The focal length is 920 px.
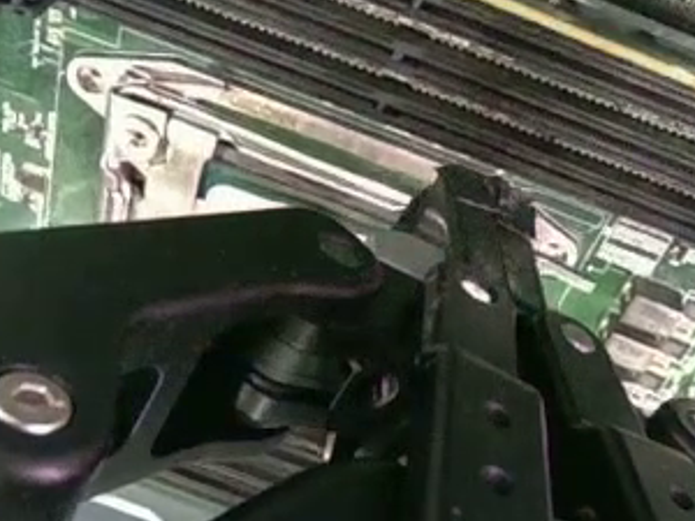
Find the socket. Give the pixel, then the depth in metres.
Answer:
(191, 142), 0.173 metres

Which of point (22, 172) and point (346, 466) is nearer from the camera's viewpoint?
point (346, 466)

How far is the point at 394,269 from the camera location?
0.396ft

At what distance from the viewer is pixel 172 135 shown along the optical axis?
6.80 inches

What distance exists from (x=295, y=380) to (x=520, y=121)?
0.245 ft

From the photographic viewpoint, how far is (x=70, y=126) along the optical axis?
186 millimetres

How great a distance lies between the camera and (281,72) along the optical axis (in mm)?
164

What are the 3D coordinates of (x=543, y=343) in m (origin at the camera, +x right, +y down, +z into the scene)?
(0.026, 0.011, 0.118)

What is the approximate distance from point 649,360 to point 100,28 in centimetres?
12.2

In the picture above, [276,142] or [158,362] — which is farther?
[276,142]

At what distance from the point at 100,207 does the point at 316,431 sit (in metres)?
0.10

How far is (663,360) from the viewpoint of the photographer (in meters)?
0.18

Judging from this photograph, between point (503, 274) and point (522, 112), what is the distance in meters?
0.04

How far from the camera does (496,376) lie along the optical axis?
9.6 centimetres

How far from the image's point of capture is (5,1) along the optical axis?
155 mm

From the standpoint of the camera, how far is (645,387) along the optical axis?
0.623ft

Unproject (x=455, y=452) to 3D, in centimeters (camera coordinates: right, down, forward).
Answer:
(1.0, 1.7, 8.1)

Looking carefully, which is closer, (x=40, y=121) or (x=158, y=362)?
(x=158, y=362)
